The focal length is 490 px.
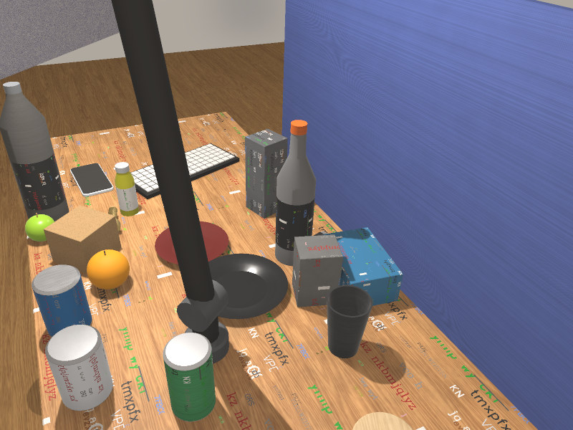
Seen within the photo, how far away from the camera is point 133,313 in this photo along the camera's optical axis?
884mm

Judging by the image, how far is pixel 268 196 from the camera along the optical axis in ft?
3.694

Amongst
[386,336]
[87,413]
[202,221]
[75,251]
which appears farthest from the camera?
[202,221]

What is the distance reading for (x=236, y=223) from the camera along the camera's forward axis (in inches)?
44.48

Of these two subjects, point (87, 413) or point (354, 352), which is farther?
point (354, 352)

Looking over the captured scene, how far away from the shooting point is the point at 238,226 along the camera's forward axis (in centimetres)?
112.0

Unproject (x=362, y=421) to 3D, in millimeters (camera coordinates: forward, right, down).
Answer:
(563, 88, 239)

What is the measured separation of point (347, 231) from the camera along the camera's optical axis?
3.280 ft

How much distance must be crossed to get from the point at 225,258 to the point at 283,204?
0.572 ft

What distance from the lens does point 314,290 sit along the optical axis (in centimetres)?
89.2

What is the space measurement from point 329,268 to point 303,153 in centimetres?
21.5

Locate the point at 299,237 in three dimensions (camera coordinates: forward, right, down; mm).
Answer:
(898, 24, 42)

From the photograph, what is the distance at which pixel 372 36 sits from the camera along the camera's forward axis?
4.023ft

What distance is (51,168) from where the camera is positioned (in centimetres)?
105.7

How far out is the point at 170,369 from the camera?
65.0cm

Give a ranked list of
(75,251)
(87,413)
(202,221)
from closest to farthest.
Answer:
(87,413) → (75,251) → (202,221)

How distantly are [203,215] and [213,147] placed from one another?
0.327 metres

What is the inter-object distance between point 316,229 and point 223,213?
22.9 centimetres

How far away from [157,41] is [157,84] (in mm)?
48

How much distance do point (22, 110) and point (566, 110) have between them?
100.9 cm

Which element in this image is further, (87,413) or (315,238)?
(315,238)

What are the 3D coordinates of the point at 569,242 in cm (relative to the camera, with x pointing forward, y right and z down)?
(85.5, 49.7, 4.9)
